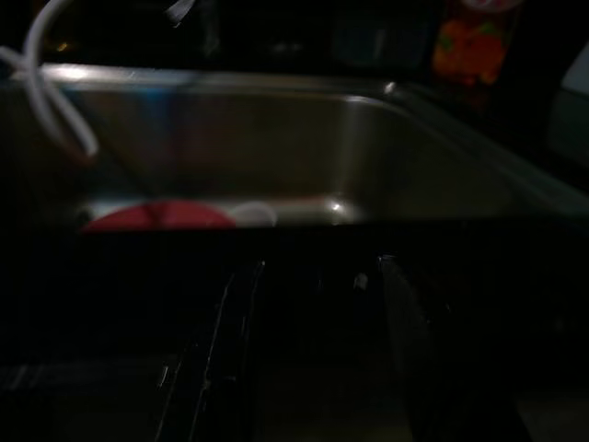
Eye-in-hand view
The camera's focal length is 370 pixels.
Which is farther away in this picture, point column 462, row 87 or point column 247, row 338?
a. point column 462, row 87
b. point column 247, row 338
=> a.
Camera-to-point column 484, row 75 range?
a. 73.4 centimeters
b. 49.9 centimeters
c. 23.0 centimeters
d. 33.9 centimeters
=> b.
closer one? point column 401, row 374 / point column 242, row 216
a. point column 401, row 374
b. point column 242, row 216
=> a.
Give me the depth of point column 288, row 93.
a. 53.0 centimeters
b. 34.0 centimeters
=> a.
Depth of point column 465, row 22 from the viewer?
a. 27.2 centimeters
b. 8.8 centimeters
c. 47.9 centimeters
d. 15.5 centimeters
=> c.
